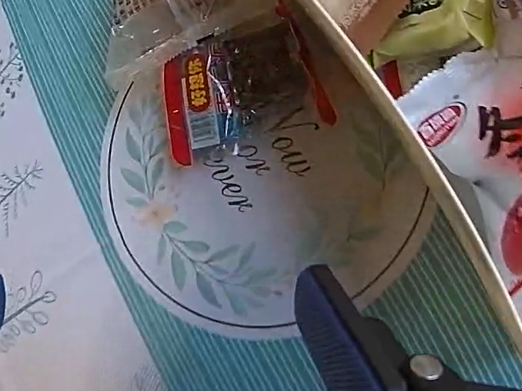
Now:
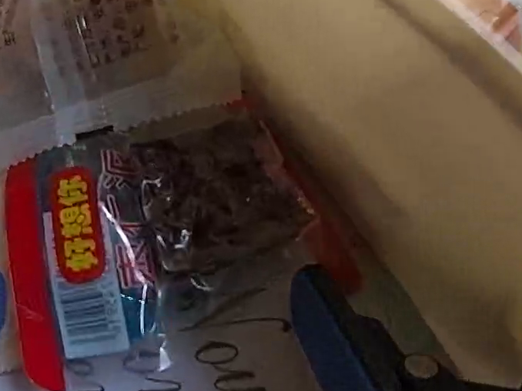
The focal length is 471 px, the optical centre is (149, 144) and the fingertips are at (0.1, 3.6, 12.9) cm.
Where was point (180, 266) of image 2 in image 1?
[244, 103]
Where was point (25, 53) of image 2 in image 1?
[161, 3]
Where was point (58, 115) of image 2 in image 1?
[186, 32]
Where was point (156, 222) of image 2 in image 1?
[234, 81]
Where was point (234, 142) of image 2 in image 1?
[274, 38]
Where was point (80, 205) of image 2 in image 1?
[198, 73]
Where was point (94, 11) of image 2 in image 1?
out of view
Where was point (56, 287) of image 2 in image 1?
[187, 114]
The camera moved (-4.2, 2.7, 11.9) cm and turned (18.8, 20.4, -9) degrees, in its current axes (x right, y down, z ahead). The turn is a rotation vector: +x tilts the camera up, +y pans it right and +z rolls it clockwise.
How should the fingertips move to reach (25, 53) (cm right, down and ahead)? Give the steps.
Match in image 1: (161, 3)
Lens distortion: small
Without the rotation = (161, 3) rotated by (-18.8, -20.4, 9) degrees = (0, 150)
Shift in y = 150 - 53 = 97 px
Pixels from centre = 150 - 144 = 6 px
Depth = (focal length · move down - pixels from centre · move ahead) / shift = (471 · 2.7 - 6 · 11.9) / 97 = (1271.7 - 71.4) / 97 = 1200.3 / 97 = 12.4 cm
Right of the camera ≈ -3.4 cm
Down from the camera ≈ -2.5 cm
From the fingertips = (right, down, depth) - fingertips = (-3.4, -2.5, 12.4) - (0.1, 3.6, 12.9) = (-3.5, -6.1, -0.5) cm
Would closing now pinch that exact spot? no
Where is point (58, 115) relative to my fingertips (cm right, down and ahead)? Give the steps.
Match in image 1: (186, 32)
Lens distortion: small
Without the rotation = (186, 32) rotated by (-18.8, -20.4, 9) degrees = (20, 182)
Shift in y = 182 - 115 = 67 px
Pixels from centre = 182 - 144 = 38 px
Depth = (focal length · move down - pixels from centre · move ahead) / shift = (471 · 2.7 - 38 · 11.9) / 67 = (1271.7 - 452.2) / 67 = 819.5 / 67 = 12.2 cm
Right of the camera = (x - centre x) · depth / focal length = (58 - 149) · 12.2 / 471 = -2.4 cm
Down from the camera = (y - centre y) · depth / focal length = (115 - 144) · 12.2 / 471 = -0.8 cm
From the fingertips = (right, down, depth) - fingertips = (-2.4, -0.8, 12.2) - (0.1, 3.6, 12.9) = (-2.5, -4.4, -0.7) cm
Would closing now pinch that exact spot? no
